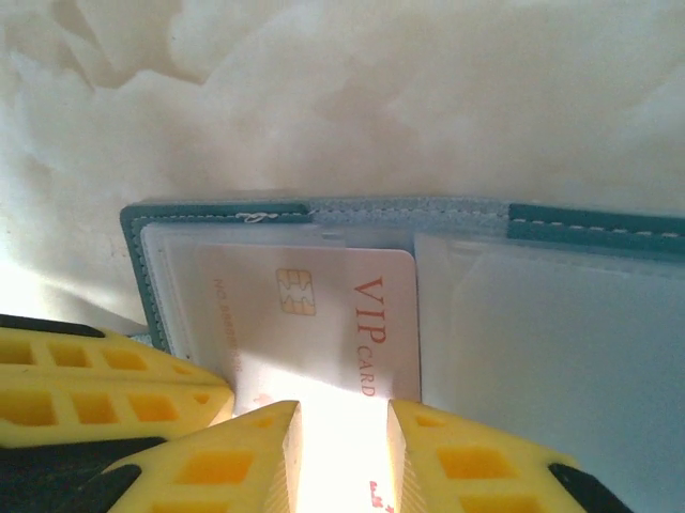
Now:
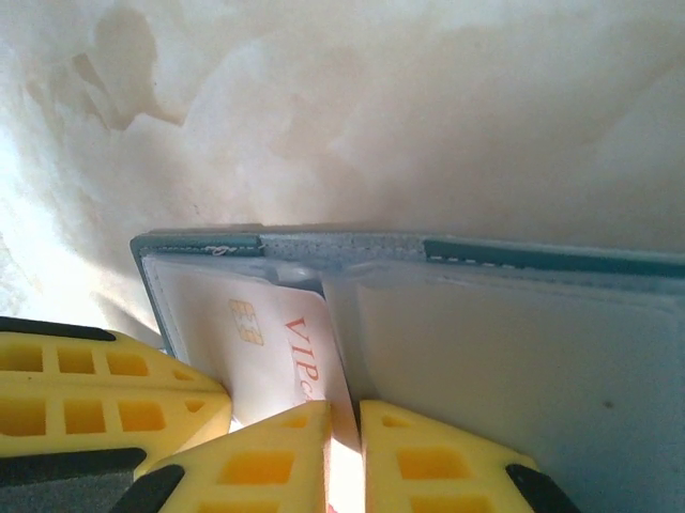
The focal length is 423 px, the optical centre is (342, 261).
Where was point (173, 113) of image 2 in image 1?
[193, 71]
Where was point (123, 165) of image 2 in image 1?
[108, 128]
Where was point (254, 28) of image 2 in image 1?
out of view
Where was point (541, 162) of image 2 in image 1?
[595, 123]
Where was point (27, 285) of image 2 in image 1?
out of view
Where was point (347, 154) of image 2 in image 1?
[404, 115]
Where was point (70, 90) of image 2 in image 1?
[39, 39]
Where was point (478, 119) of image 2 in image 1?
[543, 84]
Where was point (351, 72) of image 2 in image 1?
[421, 36]
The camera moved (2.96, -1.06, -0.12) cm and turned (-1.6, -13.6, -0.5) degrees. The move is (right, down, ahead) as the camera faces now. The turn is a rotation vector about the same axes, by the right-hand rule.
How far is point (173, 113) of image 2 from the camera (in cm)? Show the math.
Same point in image 1: (193, 71)
Lens distortion: small
Without the rotation = (193, 71) rotated by (1.6, 13.6, 0.5) degrees = (299, 66)
Disparity in x = 299 - 173 = 126 px
Pixels from centre = 299 - 342 = -43 px
Depth = (focal length × move right - pixels from centre × move ahead) / disparity = (423 × 2.96 - (-43) × (-0.12)) / 126 = (1252.08 - 5.16) / 126 = 1246.92 / 126 = 9.9 cm
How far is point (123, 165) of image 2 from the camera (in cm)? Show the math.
Same point in image 1: (108, 128)
Lens distortion: small
Without the rotation = (108, 128) rotated by (1.6, 13.6, 0.5) degrees = (226, 126)
Disparity in x = 226 - 123 = 103 px
Pixels from centre = 226 - 342 = -116 px
Depth = (focal length × move right - pixels from centre × move ahead) / disparity = (423 × 2.96 - (-116) × (-0.12)) / 103 = (1252.08 - 13.92) / 103 = 1238.16 / 103 = 12.0 cm
